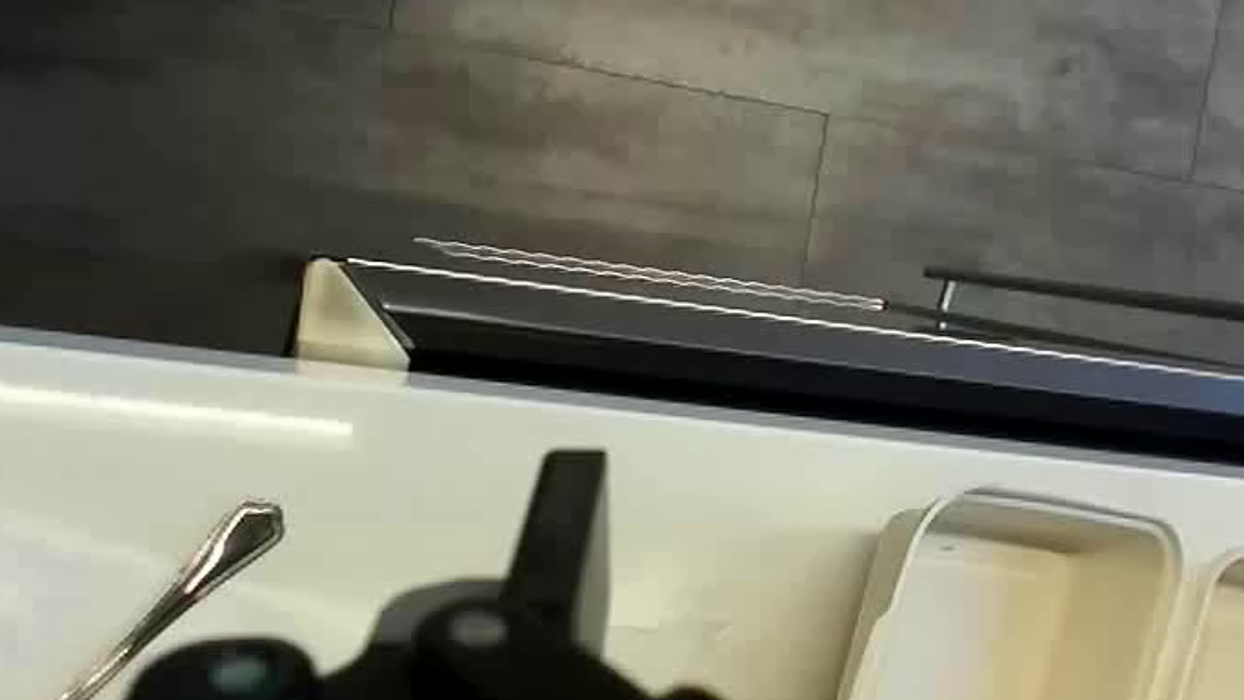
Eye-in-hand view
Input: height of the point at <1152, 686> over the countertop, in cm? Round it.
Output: 3
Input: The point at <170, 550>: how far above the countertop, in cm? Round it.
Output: 0
